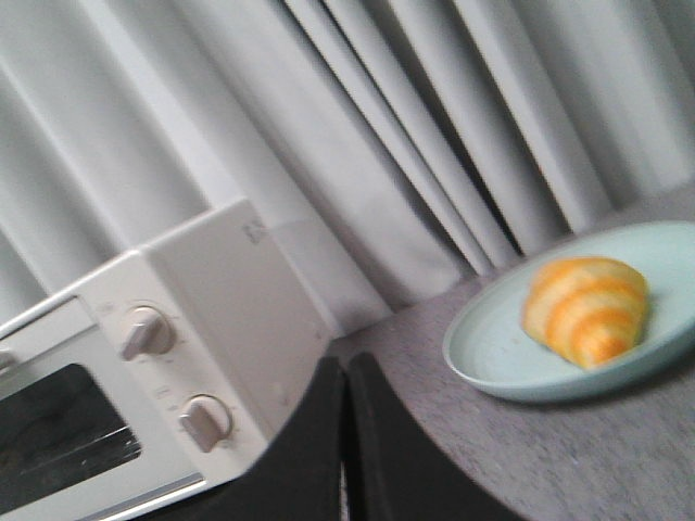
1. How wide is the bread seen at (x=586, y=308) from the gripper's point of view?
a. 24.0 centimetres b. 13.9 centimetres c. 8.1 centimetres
c
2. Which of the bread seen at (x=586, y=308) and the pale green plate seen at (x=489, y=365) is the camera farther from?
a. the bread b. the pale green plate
b
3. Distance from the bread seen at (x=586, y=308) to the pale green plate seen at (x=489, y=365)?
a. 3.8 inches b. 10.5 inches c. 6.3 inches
a
